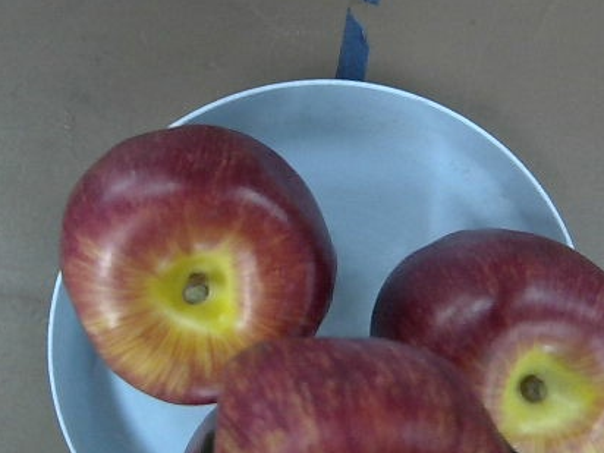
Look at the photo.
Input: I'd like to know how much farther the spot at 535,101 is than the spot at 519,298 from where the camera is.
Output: 57mm.
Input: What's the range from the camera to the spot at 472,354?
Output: 178mm.
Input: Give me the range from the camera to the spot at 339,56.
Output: 230mm.
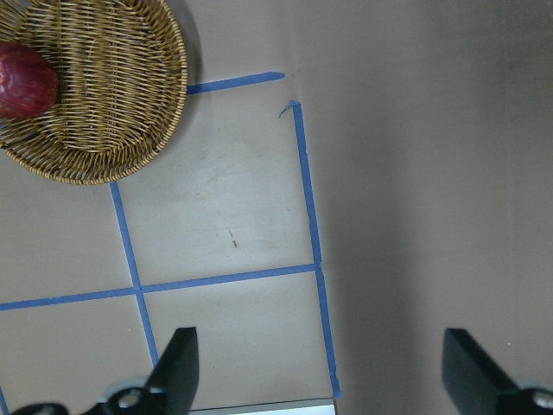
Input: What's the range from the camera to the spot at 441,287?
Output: 504mm.
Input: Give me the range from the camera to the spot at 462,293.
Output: 504mm.
